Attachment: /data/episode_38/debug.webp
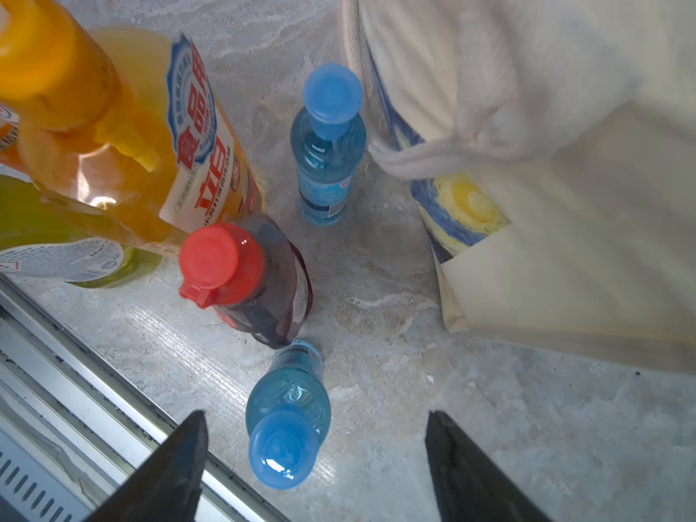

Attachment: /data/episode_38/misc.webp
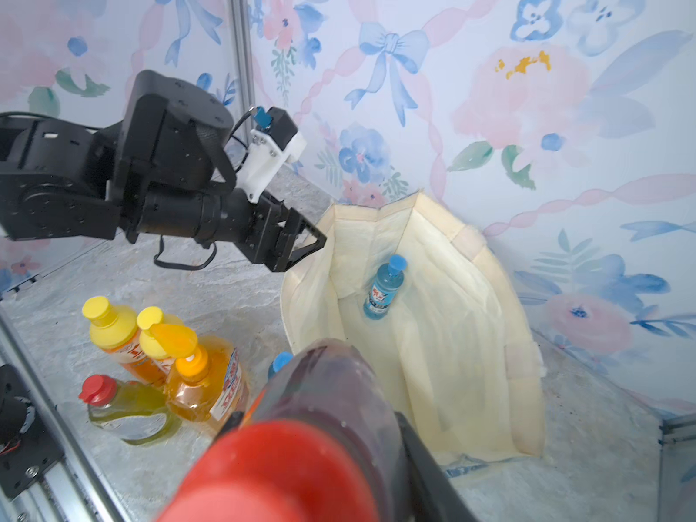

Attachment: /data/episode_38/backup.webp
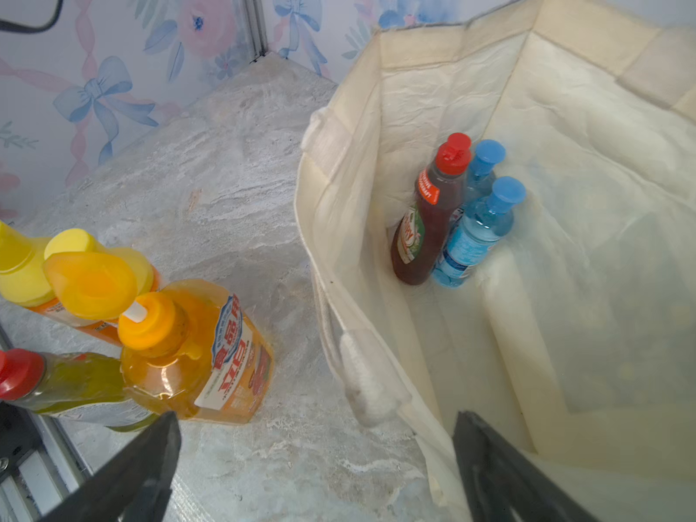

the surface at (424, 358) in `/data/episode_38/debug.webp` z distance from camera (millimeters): 310
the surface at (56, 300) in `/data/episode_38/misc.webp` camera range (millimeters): 537
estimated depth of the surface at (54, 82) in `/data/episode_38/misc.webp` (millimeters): 477
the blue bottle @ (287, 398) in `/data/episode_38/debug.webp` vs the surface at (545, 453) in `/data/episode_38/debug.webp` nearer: blue bottle @ (287, 398) in `/data/episode_38/debug.webp`
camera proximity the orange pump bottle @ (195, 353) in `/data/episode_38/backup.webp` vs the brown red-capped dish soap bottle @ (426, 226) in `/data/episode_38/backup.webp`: orange pump bottle
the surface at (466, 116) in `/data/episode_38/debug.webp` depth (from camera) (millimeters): 82
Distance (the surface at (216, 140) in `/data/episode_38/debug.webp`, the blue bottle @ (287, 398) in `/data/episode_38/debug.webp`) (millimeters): 136
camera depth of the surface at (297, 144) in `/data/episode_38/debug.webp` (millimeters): 190
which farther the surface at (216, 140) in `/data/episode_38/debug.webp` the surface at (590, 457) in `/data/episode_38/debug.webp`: surface at (590, 457) in `/data/episode_38/debug.webp`
